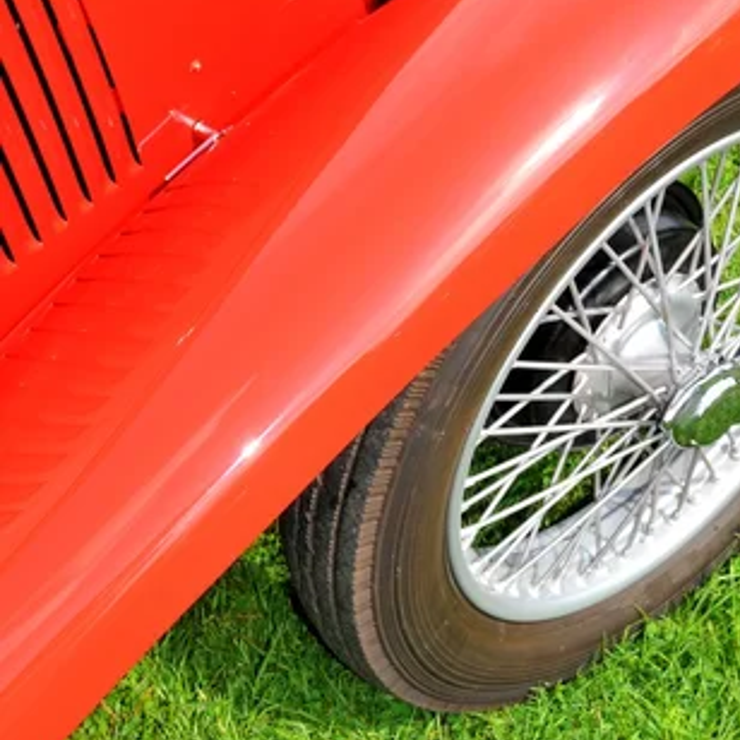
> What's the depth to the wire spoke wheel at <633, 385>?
about 5.7 feet
